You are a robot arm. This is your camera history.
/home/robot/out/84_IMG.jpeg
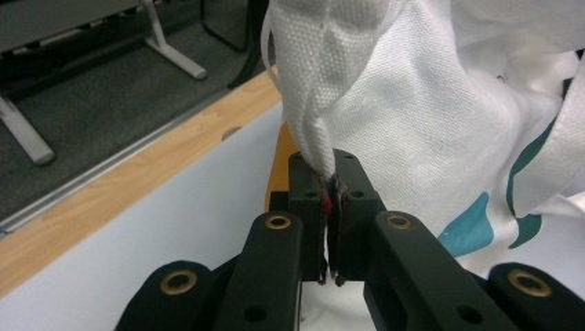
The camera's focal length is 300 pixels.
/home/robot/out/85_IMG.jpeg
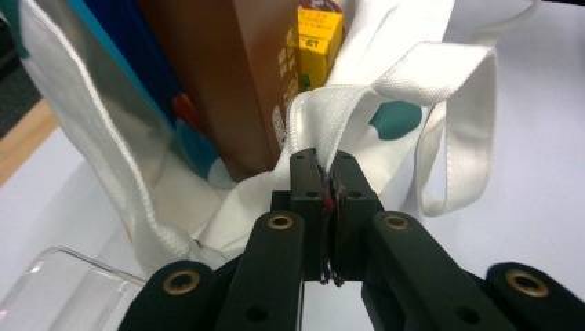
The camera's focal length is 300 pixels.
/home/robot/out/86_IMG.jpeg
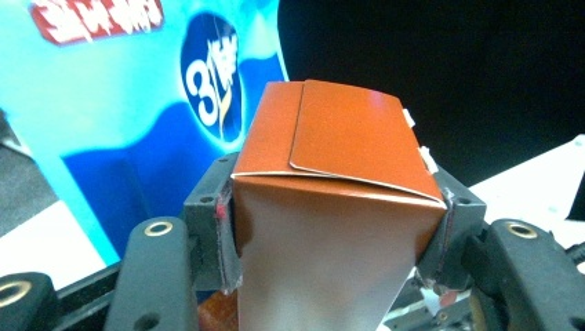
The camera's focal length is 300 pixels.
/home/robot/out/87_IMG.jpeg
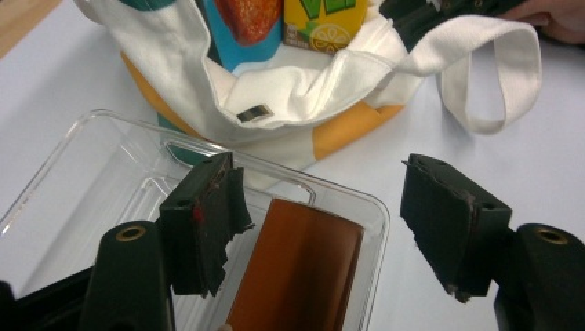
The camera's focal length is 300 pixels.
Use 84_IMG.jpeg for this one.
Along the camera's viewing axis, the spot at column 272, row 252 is 6.3 cm out.
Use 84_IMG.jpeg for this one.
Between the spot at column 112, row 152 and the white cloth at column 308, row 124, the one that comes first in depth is the white cloth at column 308, row 124.
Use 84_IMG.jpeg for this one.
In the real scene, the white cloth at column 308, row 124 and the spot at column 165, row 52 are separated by 172.4 cm, point to point.
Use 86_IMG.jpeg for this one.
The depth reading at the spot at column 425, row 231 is 7.9 cm.
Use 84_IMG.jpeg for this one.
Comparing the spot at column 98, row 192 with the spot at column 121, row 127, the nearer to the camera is the spot at column 98, row 192.
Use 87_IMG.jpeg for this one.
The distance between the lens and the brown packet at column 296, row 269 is 13.7 cm.
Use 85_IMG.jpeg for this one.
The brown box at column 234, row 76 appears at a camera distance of 14.3 cm.
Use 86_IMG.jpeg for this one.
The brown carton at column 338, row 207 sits 7.6 cm from the camera.
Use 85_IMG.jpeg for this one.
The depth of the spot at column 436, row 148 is 25.3 cm.
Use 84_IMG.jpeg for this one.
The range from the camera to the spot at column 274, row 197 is 9.4 cm.
